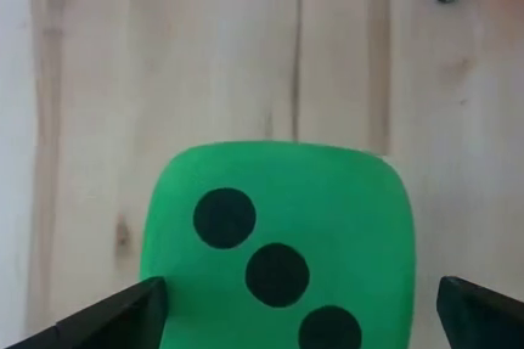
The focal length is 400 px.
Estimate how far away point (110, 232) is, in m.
0.191
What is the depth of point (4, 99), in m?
0.197
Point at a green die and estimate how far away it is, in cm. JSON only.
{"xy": [279, 248], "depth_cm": 10.6}
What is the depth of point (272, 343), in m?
0.105
